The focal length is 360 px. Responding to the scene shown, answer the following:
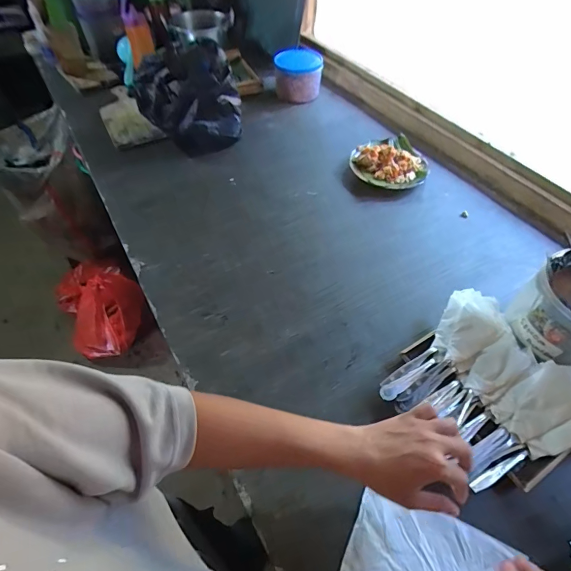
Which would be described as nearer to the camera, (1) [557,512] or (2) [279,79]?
(1) [557,512]

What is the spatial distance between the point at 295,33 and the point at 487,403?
4.658 ft

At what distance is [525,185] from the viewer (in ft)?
2.46

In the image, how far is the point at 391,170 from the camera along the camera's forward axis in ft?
2.76

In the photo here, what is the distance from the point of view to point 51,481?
0.857 feet

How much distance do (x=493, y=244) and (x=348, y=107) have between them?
23.81 inches

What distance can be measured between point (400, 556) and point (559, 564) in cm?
19.3

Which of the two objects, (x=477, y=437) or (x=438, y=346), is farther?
(x=438, y=346)

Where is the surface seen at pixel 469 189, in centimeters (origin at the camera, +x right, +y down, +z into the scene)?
(42.2, -22.0, 82.9)

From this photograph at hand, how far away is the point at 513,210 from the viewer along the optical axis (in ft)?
2.57

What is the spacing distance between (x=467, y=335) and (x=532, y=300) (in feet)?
0.35

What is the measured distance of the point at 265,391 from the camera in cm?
55.0

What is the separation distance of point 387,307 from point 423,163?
1.393 feet

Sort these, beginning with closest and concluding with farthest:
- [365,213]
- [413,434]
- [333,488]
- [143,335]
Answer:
[413,434]
[333,488]
[365,213]
[143,335]

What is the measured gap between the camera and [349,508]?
1.477 feet

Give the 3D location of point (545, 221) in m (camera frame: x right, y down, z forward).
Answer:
(0.529, -0.130, 0.736)

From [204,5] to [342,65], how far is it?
839 mm

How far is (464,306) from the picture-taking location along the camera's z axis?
56.9cm

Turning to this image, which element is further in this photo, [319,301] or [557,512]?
[319,301]

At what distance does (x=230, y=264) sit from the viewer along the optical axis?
27.25 inches

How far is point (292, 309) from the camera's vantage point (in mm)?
635

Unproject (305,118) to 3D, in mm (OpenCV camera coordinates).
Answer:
(58, -481, 1044)

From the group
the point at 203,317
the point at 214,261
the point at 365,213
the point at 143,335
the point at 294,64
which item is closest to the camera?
the point at 203,317
